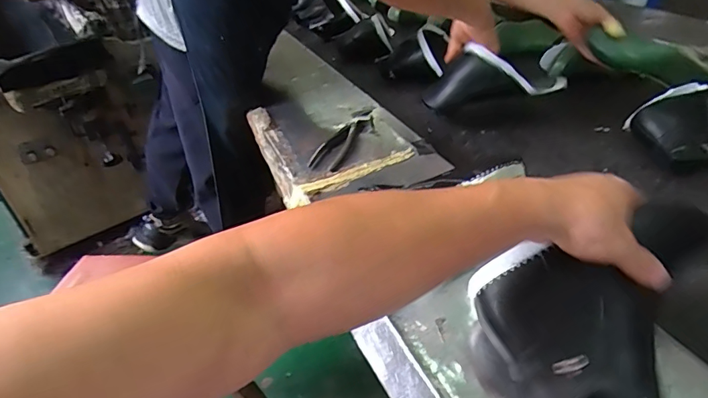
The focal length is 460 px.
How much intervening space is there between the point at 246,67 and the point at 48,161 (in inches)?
35.58

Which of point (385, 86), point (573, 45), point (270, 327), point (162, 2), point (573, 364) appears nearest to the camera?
point (270, 327)

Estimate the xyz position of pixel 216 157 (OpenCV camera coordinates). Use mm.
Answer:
(-300, -92, 1012)

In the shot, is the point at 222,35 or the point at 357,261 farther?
the point at 222,35

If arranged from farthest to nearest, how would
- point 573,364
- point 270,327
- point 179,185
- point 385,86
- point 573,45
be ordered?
point 179,185
point 385,86
point 573,45
point 573,364
point 270,327

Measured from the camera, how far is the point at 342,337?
4.216ft

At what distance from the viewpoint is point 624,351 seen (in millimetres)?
361

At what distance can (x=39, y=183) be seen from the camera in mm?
1458

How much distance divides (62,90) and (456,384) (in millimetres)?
1214

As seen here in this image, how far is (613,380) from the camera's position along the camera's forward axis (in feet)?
1.165

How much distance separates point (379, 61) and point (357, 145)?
15.39 inches

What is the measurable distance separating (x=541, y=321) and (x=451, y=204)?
0.150 metres

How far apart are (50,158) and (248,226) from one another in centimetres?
141.8

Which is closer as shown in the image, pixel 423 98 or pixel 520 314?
pixel 520 314

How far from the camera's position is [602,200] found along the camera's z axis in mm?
356

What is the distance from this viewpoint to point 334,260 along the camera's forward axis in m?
0.290

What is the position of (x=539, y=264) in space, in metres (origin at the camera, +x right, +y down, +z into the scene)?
(0.164, 0.058, 0.409)

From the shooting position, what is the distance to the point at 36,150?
1.396m

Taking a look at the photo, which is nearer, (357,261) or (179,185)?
(357,261)

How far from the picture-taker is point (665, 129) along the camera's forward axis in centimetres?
70.9

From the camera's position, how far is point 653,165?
0.723 metres

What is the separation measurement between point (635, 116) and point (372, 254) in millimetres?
664

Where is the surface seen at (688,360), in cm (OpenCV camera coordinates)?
(30.2, 14.6, 41.8)
